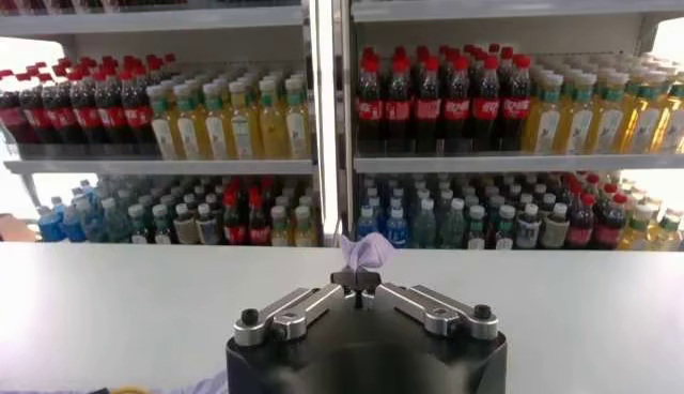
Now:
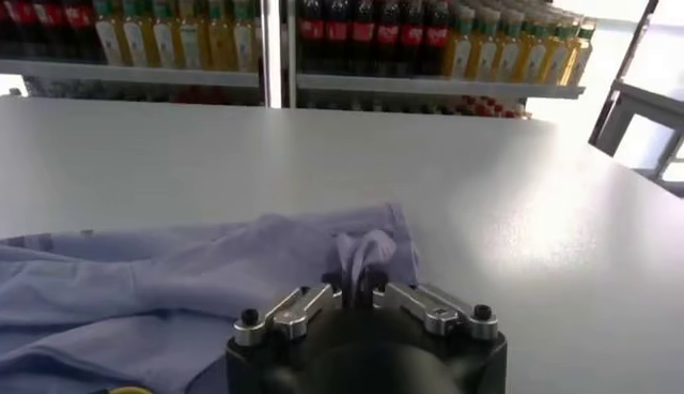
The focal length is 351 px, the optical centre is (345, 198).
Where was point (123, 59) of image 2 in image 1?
[177, 153]
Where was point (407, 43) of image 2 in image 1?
[481, 118]
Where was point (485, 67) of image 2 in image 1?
[579, 138]
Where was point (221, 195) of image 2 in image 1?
out of view
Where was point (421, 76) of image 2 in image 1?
[498, 152]
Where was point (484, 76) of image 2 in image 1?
[578, 148]
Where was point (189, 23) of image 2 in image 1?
[241, 113]
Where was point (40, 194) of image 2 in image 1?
out of view
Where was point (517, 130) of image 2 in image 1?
out of view
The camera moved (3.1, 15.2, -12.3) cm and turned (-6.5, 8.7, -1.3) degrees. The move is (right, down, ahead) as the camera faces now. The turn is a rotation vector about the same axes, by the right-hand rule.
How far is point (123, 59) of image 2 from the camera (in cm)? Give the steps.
Same point in image 1: (177, 153)
Lens distortion: small
With the camera's turn undone = (177, 153) rotated by (6.5, -8.7, 1.3) degrees = (102, 101)
Parallax in y = 101 − 59 = 42 px
Pixels from centre = 101 − 198 = -97 px
Depth = (focal length × move down − pixels from centre × move ahead) ÷ parallax = (351 × 15.2 − (-97) × (-12.3)) ÷ 42 = (5335.2 − 1193.1) ÷ 42 = 4142.1 ÷ 42 = 98.6 cm
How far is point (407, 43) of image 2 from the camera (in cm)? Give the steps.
Same point in image 1: (481, 118)
Lens distortion: small
With the camera's turn undone = (481, 118) rotated by (6.5, -8.7, 1.3) degrees = (428, 82)
Parallax in y = 82 − 43 = 39 px
Pixels from centre = 82 − 198 = -116 px
Depth = (focal length × move down − pixels from centre × move ahead) ÷ parallax = (351 × 15.2 − (-116) × (-12.3)) ÷ 39 = (5335.2 − 1426.8) ÷ 39 = 3908.4 ÷ 39 = 100.2 cm
